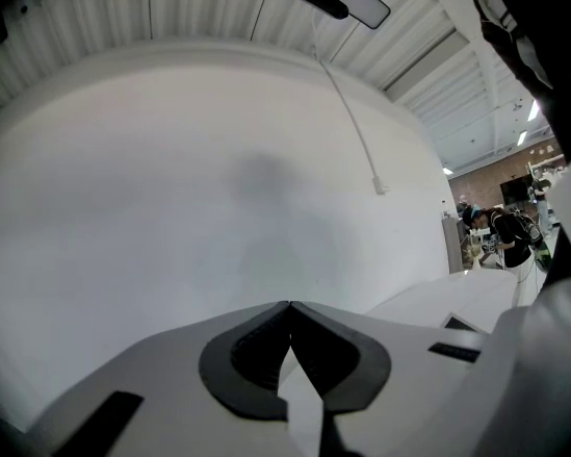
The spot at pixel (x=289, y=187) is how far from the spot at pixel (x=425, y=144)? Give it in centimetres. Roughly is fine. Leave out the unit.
212
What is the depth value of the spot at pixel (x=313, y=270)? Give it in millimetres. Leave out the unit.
545
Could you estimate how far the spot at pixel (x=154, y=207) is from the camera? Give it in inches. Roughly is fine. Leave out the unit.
16
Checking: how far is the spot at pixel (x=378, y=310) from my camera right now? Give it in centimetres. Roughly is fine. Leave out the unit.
62
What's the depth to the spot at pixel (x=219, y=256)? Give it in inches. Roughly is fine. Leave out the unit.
18
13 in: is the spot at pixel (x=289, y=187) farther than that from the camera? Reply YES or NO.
YES.
